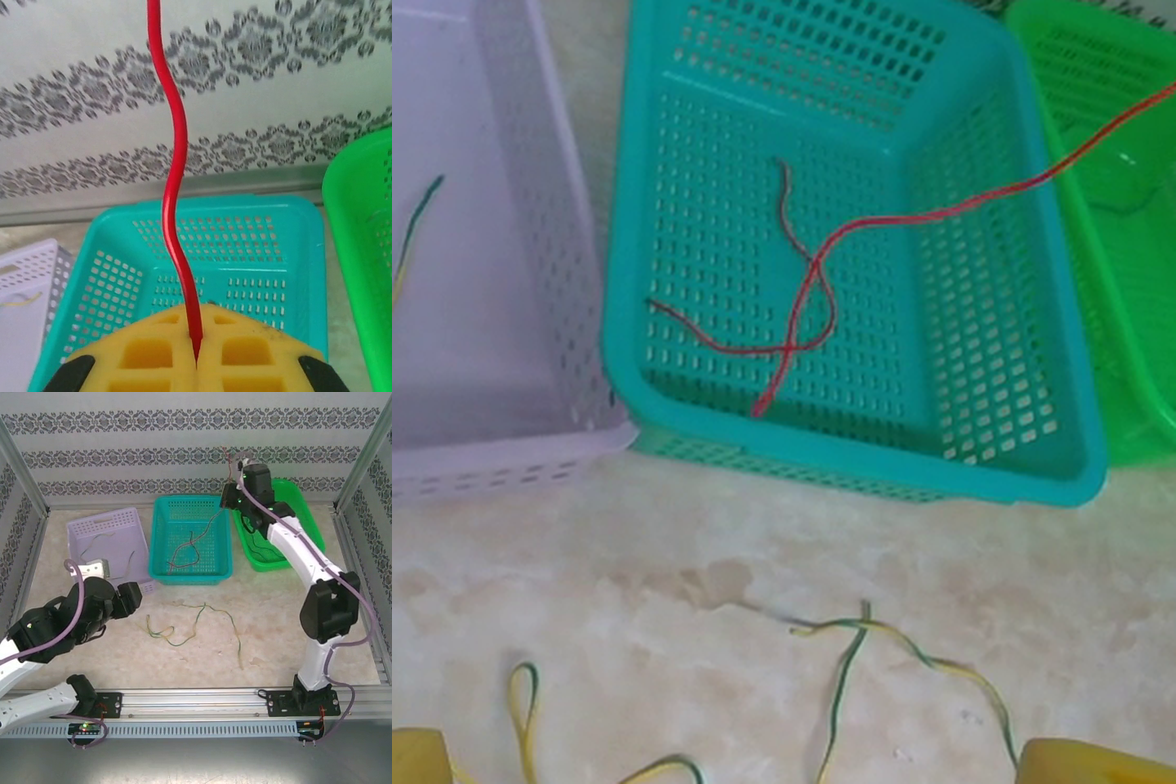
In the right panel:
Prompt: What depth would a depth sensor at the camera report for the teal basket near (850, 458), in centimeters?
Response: Approximately 35.5 cm.

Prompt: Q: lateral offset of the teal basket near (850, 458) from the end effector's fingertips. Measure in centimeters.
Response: It comes to 5.0 cm right.

